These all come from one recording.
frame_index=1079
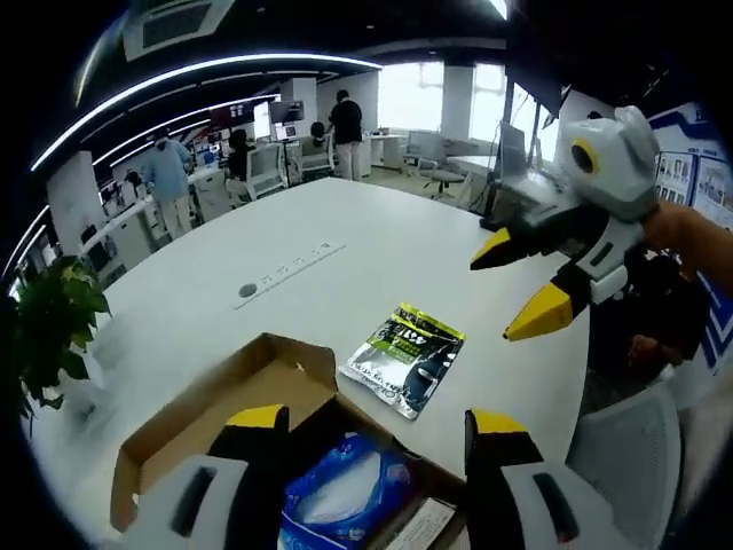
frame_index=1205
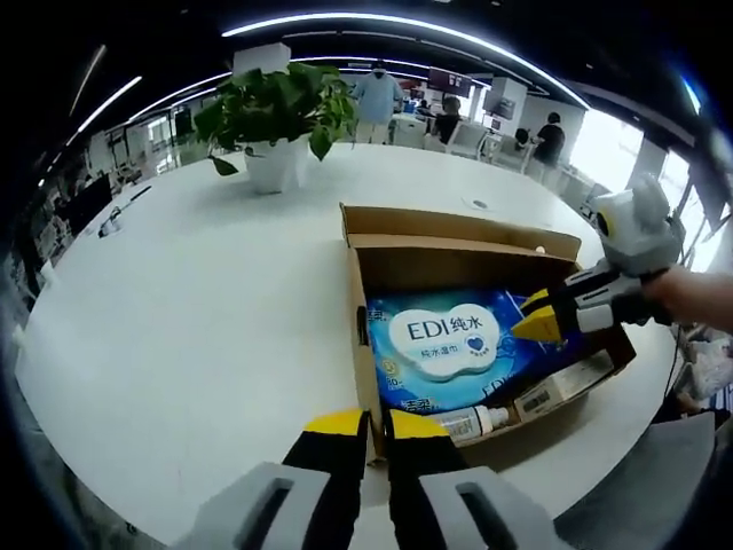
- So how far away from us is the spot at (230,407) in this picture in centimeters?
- 17.3 centimetres
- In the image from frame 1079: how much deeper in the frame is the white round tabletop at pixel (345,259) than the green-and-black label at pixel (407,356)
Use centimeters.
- 18.4 centimetres
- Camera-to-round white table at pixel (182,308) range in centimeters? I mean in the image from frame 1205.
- 23.4 centimetres
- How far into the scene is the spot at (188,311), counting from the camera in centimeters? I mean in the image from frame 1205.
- 23.3 centimetres
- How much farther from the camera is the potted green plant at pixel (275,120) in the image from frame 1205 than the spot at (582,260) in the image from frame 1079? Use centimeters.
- 18.2 centimetres
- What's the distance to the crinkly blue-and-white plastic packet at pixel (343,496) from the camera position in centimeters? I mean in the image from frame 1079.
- 15.7 centimetres
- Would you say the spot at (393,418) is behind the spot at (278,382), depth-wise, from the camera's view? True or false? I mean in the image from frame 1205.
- False
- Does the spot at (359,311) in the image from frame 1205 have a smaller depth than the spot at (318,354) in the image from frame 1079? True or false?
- True
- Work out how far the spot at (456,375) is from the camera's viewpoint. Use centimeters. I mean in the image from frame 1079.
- 30.6 centimetres
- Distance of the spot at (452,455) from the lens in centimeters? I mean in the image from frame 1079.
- 22.4 centimetres
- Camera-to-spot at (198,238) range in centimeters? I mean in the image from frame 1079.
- 63.6 centimetres
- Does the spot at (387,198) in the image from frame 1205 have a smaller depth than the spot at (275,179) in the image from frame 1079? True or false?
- True
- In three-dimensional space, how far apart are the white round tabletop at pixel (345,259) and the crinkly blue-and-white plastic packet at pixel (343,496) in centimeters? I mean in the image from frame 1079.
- 43.8 centimetres
